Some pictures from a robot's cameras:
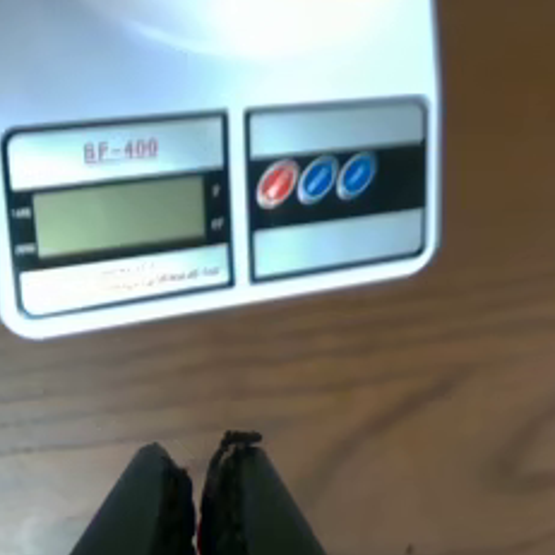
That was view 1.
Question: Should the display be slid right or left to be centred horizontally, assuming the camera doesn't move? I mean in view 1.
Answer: Right.

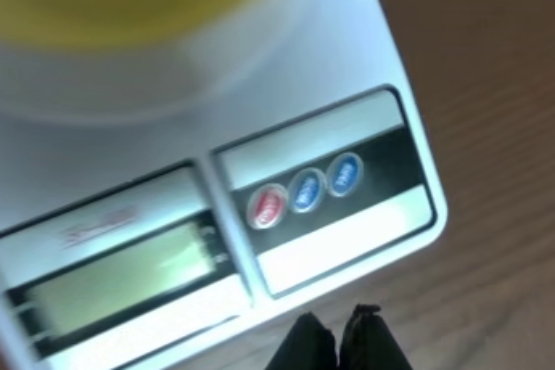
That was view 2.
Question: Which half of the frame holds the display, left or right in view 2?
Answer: Left.

